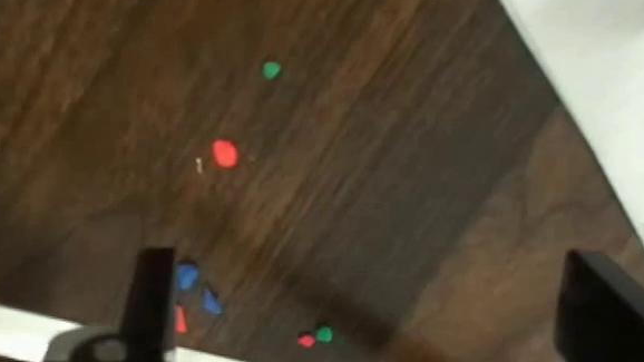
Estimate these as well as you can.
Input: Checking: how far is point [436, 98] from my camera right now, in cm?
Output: 21.1 cm
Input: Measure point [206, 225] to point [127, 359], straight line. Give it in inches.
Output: 4.0 in
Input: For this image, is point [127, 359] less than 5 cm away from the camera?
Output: no
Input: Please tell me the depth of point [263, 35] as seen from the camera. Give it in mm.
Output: 195 mm
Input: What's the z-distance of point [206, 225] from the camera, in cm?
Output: 21.5 cm
